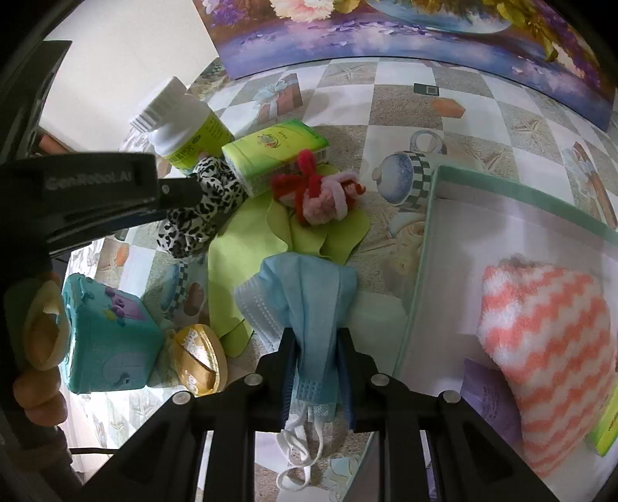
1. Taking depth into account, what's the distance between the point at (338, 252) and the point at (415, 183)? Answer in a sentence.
distance from the point at (338, 252) to the point at (415, 183) is roughly 7.0 cm
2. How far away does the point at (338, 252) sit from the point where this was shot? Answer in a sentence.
From where the picture was taken, the point at (338, 252) is about 14.2 cm away.
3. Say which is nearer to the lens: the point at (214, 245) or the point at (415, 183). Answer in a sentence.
Of the point at (415, 183) and the point at (214, 245), the one nearer the lens is the point at (415, 183).
